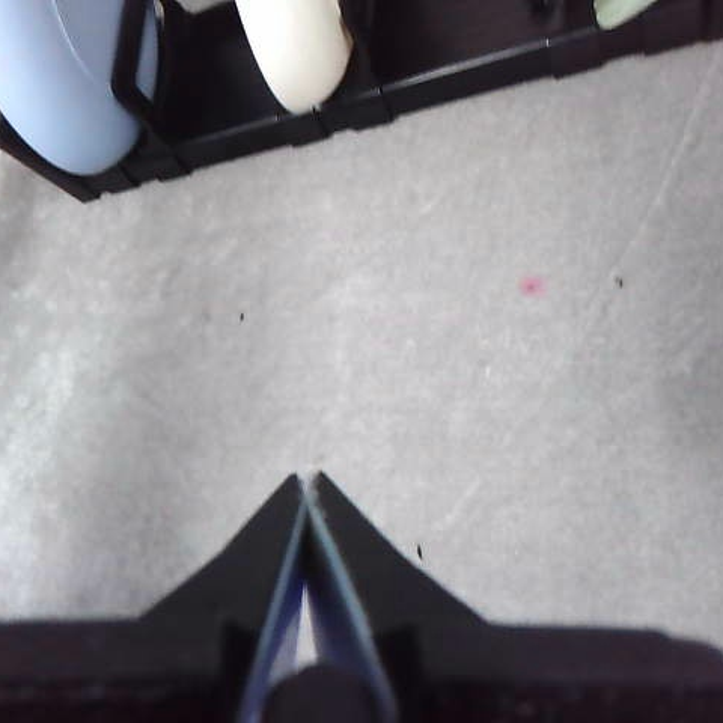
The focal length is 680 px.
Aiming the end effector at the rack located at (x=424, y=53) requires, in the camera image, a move up.
